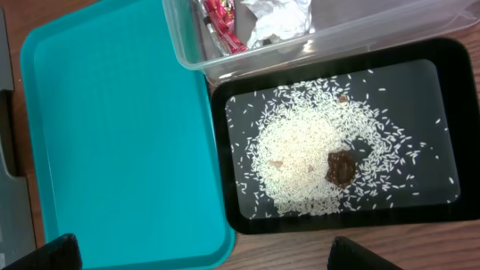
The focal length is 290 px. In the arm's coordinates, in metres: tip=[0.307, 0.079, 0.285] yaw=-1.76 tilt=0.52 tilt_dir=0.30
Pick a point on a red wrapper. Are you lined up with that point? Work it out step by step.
Red wrapper: at (226, 15)
Where the gripper would land: (262, 177)
Offset right in the image ≈ -0.045 m
Offset up in the image ≈ 0.212 m
Image right, in the arm's axes = (cos(yaw), sin(yaw)) = (cos(-1.76), sin(-1.76)) = (-0.188, -0.982)
Image up, in the arm's axes = (-sin(yaw), cos(yaw)) = (0.982, -0.188)
Move = offset right · image right + offset up · image up = -0.045 · (-0.188, -0.982) + 0.212 · (0.982, -0.188) = (0.217, 0.004) m
Target = tip + move = (0.307, 0.079) + (0.217, 0.004) = (0.524, 0.083) m
Length of the move = √(0.217² + 0.004²) = 0.217 m
Lined up (within 0.02 m)? 0.217 ≥ 0.02, so no
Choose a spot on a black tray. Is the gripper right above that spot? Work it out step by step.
Black tray: at (430, 82)
Where the gripper would land: (262, 177)
Offset right in the image ≈ 0.188 m
Offset up in the image ≈ 0.113 m
Image right, in the arm's axes = (cos(yaw), sin(yaw)) = (cos(-1.76), sin(-1.76)) = (-0.188, -0.982)
Image up, in the arm's axes = (-sin(yaw), cos(yaw)) = (0.982, -0.188)
Move = offset right · image right + offset up · image up = 0.188 · (-0.188, -0.982) + 0.113 · (0.982, -0.188) = (0.076, -0.206) m
Target = tip + move = (0.307, 0.079) + (0.076, -0.206) = (0.383, -0.127) m
Length of the move = √(0.076² + (-0.206)²) = 0.220 m
Lined up (within 0.02 m)? 0.220 ≥ 0.02, so no
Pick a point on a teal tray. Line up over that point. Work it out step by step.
Teal tray: at (120, 126)
Where the gripper would land: (262, 177)
Offset right in the image ≈ -0.210 m
Offset up in the image ≈ 0.071 m
Image right, in the arm's axes = (cos(yaw), sin(yaw)) = (cos(-1.76), sin(-1.76)) = (-0.188, -0.982)
Image up, in the arm's axes = (-sin(yaw), cos(yaw)) = (0.982, -0.188)
Move = offset right · image right + offset up · image up = -0.210 · (-0.188, -0.982) + 0.071 · (0.982, -0.188) = (0.109, 0.193) m
Target = tip + move = (0.307, 0.079) + (0.109, 0.193) = (0.416, 0.272) m
Length of the move = √(0.109² + 0.193²) = 0.222 m
Lined up before moving (within 0.02 m)? 0.222 ≥ 0.02, so no
